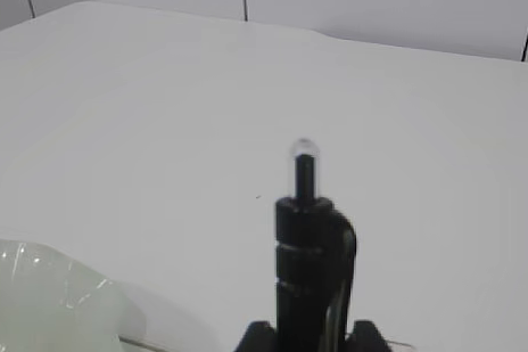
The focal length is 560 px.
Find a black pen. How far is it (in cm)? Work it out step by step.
Pixel: (308, 278)
Endpoints: (277, 329), (346, 330)
Span in pixels = √((346 − 277)² + (330 − 329)²) = 69 px
Real span ≈ 1.4 cm
Depth = focal length × real span / span in pixels = 560 × 1.4 / 69 = 11.4 cm
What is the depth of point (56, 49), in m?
0.74
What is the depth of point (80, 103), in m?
0.61
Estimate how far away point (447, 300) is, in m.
0.37
